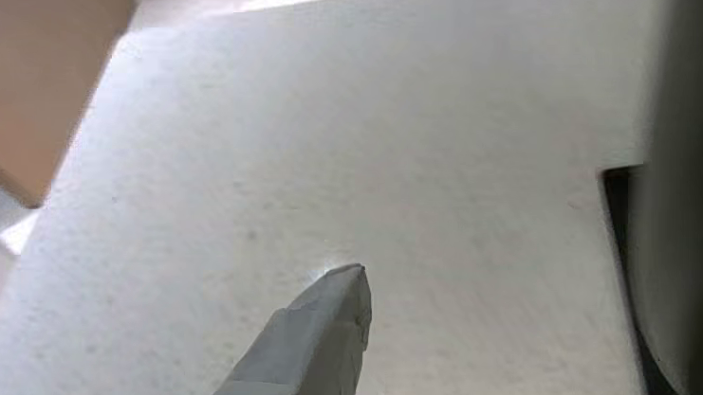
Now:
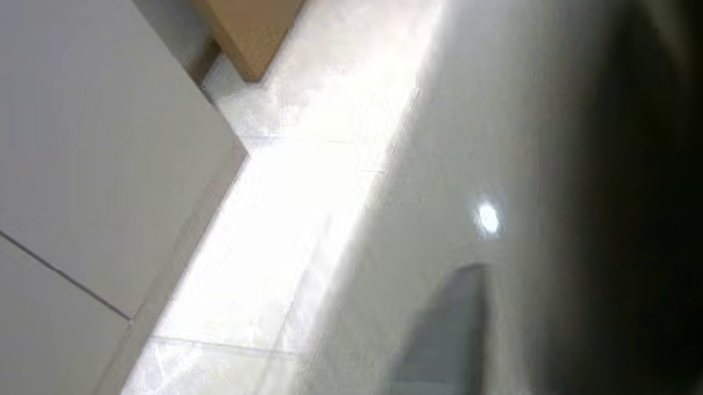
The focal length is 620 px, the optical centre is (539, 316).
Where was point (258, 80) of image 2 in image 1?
[41, 200]
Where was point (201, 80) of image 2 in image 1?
out of view
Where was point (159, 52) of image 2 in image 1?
out of view
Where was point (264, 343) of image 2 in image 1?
out of view
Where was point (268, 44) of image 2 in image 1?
[48, 167]
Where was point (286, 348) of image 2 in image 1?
out of view
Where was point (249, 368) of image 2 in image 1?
out of view
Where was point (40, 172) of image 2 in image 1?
out of view
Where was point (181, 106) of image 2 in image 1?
out of view
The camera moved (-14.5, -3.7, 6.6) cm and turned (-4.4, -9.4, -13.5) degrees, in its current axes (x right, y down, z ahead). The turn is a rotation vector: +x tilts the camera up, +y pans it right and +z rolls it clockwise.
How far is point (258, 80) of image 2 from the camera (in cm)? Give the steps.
Same point in image 1: (41, 200)
Lens distortion: too large to triangulate
Estimated depth ≈ 185.9 cm
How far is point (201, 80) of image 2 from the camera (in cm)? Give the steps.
Same point in image 1: out of view, so can't triangulate
Estimated depth ≈ 178.4 cm
